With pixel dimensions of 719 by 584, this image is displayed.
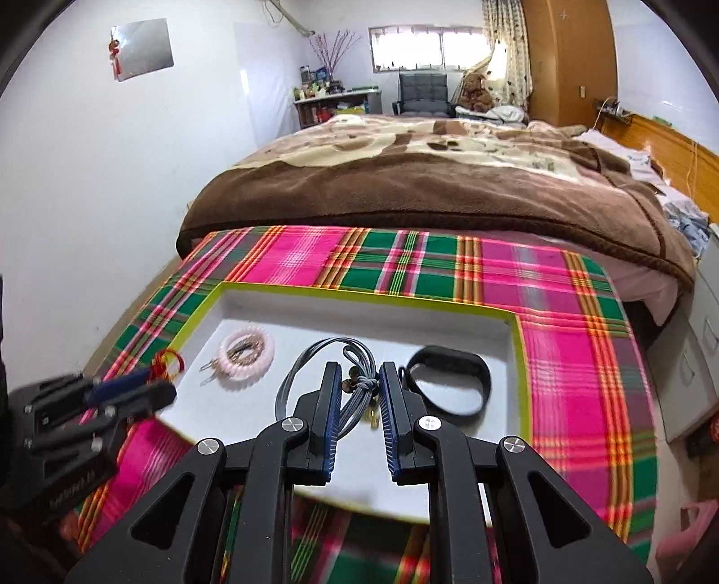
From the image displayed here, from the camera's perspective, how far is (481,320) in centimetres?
19.9

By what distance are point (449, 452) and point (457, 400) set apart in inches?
4.85

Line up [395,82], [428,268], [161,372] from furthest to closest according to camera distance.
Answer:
[395,82]
[428,268]
[161,372]

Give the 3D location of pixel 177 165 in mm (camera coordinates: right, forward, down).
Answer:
(-1030, 1193, -778)

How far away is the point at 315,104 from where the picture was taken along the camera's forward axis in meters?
2.138

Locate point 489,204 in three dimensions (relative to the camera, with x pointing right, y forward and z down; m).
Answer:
(0.294, 0.538, -0.217)

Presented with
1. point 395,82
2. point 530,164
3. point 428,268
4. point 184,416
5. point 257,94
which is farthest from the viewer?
point 395,82

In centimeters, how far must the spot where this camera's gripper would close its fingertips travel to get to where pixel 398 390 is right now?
3.4

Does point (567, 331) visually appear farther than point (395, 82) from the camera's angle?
No

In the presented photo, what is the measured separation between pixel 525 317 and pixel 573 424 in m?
0.108

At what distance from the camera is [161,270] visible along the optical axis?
1.254 metres

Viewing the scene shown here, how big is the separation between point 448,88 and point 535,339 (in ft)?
8.864

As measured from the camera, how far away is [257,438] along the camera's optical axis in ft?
0.233

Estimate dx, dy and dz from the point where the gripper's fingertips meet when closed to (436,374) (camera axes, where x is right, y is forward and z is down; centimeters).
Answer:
(5.7, 6.4, 1.7)

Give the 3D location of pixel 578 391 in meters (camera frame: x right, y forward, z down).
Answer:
(0.175, 0.158, 0.071)

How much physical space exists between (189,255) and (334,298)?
1.008 feet

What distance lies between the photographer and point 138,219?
105.3 cm

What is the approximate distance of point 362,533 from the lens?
121 mm

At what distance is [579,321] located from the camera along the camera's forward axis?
203 millimetres

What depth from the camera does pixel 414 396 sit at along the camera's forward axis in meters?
0.095

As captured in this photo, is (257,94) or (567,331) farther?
(257,94)

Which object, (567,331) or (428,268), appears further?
(428,268)

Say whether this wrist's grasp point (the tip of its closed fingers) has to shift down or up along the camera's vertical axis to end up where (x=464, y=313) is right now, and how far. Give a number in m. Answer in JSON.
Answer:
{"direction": "up", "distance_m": 0.027}

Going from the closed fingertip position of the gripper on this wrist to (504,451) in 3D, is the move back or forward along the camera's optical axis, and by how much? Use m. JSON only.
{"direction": "back", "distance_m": 0.066}

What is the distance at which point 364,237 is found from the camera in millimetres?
341

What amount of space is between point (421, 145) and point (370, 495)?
37.90 inches

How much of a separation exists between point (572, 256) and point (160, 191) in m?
1.688
